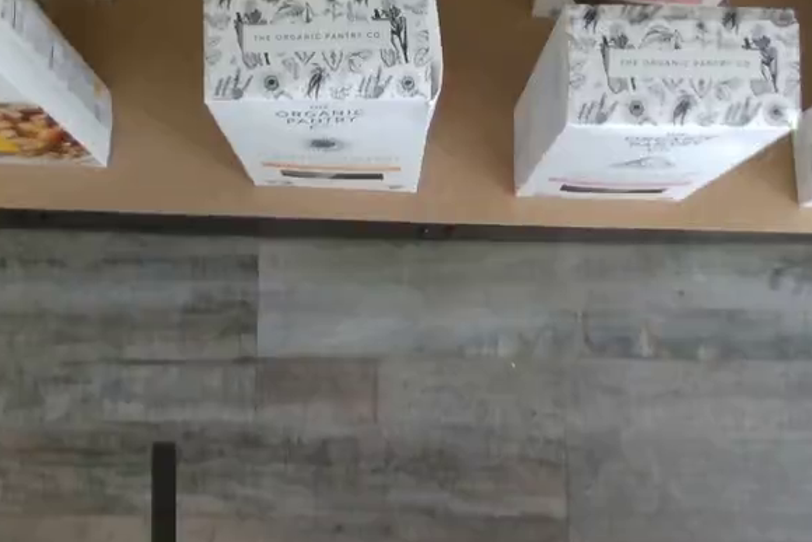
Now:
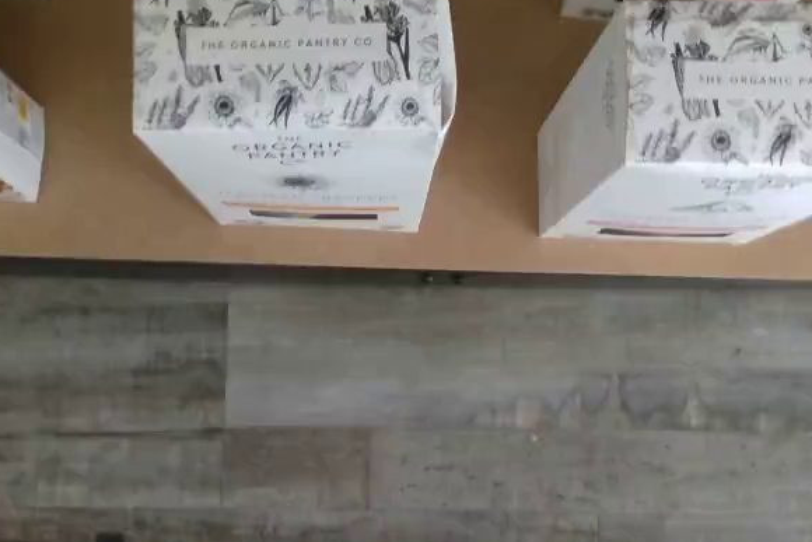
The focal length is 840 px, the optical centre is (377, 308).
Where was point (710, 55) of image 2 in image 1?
[629, 44]
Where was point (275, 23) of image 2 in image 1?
[308, 21]
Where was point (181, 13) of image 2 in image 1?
[239, 14]
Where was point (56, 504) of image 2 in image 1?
[118, 419]
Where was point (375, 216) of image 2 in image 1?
[381, 176]
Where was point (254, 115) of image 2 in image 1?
[293, 89]
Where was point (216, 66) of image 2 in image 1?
[265, 53]
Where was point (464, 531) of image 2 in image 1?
[454, 441]
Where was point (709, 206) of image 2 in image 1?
[638, 162]
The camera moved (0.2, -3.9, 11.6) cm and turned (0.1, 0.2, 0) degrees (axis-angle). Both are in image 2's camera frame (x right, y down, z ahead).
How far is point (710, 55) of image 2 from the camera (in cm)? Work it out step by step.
In image 1: (629, 44)
Lens distortion: small
Without the rotation = (629, 44) rotated by (-0.1, -0.2, 0) degrees = (626, 46)
Parallax in x = 626 − 710 = -84 px
Pixels from centre = 626 − 377 = 249 px
Depth = (focal length × move right − pixels from centre × move ahead) / parallax = (840 × 0.2 − 249 × 11.6) / (-84) = (168 − 2888.4) / (-84) = -2720.4 / (-84) = 32.4 cm
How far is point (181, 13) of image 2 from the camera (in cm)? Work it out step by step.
In image 1: (239, 14)
Lens distortion: small
Without the rotation = (239, 14) rotated by (-0.1, -0.2, 0) degrees = (236, 15)
Parallax in x = 236 − 181 = 55 px
Pixels from centre = 236 − 377 = -141 px
Depth = (focal length × move right − pixels from centre × move ahead) / parallax = (840 × 0.2 − (-141) × 11.6) / 55 = (168 − (-1635.6)) / 55 = 1803.6 / 55 = 32.8 cm
